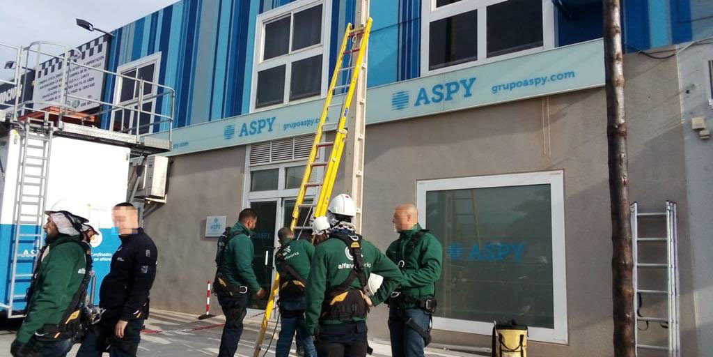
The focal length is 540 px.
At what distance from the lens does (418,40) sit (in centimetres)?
943

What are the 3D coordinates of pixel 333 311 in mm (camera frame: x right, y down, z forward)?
(-168, 983, 4031)

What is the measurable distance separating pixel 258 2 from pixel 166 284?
6.86m

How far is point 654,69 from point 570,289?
3.10 metres

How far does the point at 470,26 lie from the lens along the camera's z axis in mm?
8977

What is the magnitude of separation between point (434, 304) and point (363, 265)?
48.7 inches

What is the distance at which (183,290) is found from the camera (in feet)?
40.4

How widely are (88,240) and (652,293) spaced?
628 cm

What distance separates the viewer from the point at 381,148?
9.52 metres

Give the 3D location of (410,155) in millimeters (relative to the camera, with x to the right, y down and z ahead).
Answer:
(908, -393, 9156)

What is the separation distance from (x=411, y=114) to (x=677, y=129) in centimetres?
383

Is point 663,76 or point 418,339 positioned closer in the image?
point 418,339

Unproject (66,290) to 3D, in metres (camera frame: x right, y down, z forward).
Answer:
(-2.10, 0.81, 3.95)

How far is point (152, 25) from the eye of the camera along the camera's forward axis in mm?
14719

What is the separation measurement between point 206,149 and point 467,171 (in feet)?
21.4

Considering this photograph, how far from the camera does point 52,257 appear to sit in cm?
391

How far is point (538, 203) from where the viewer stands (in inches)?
306

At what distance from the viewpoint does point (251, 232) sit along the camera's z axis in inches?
261

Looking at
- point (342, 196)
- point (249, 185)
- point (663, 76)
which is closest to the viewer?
point (342, 196)

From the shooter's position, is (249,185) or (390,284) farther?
(249,185)

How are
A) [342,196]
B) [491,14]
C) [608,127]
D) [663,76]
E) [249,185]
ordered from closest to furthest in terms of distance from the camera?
[342,196]
[608,127]
[663,76]
[491,14]
[249,185]

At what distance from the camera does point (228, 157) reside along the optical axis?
12.1 meters

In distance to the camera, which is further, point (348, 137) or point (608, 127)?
point (348, 137)
